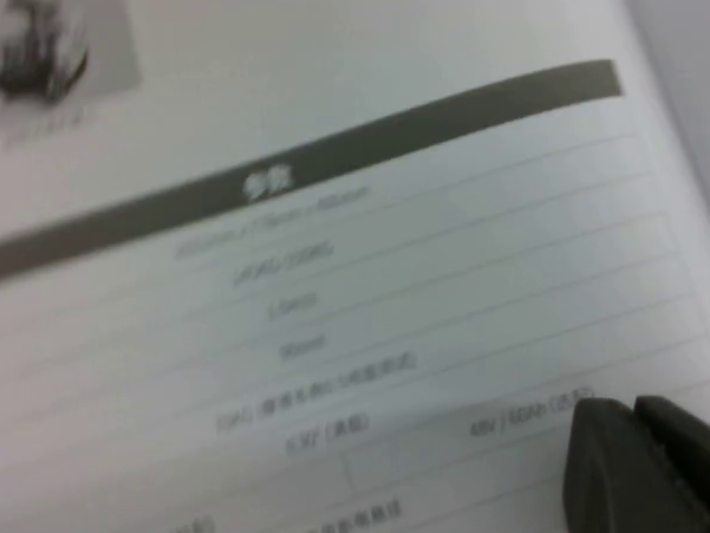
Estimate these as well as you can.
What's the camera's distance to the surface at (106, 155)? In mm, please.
157mm
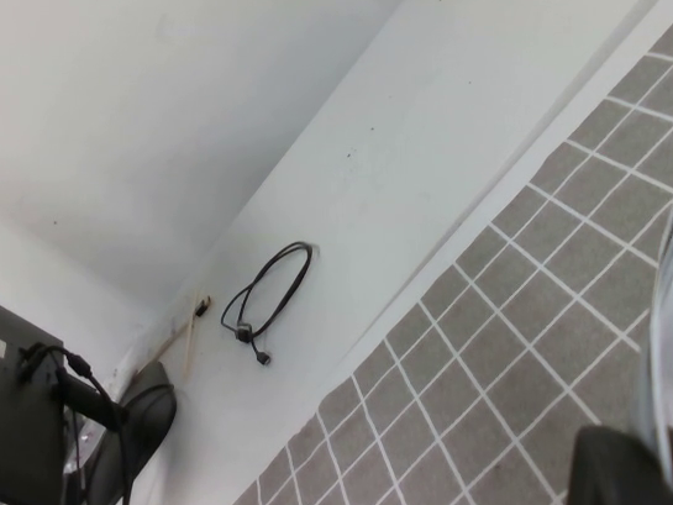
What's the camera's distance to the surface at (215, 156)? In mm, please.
1393mm
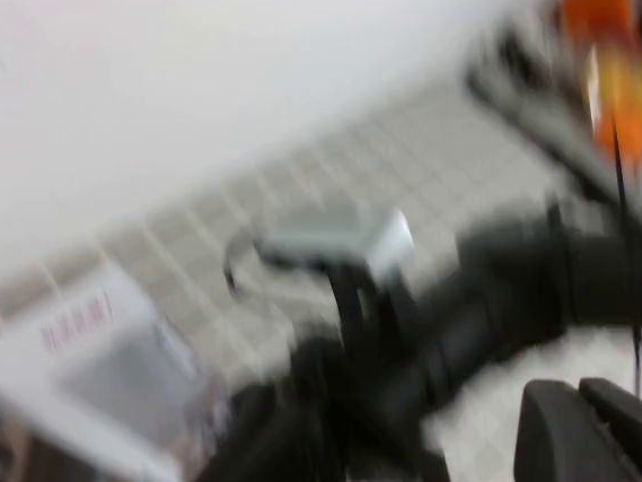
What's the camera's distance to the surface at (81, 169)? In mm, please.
545mm
